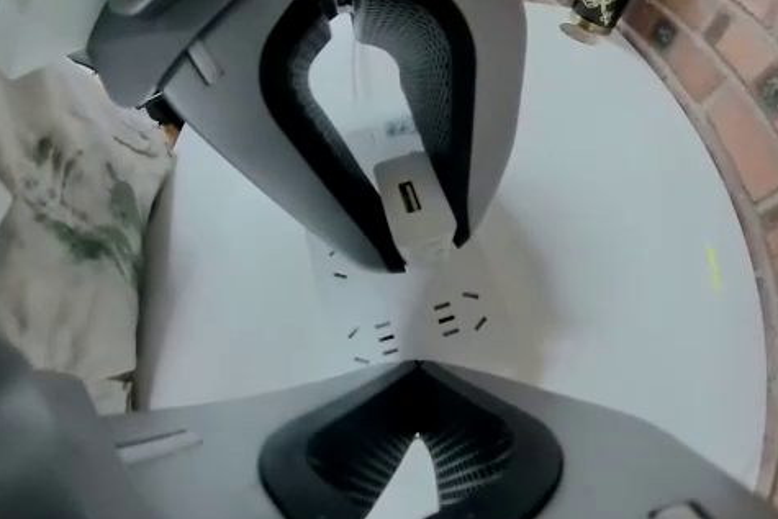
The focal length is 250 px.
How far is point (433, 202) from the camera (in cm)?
10.6
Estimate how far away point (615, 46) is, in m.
0.215
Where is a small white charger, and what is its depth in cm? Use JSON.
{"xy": [418, 212], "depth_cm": 10.1}
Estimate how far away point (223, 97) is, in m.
0.064
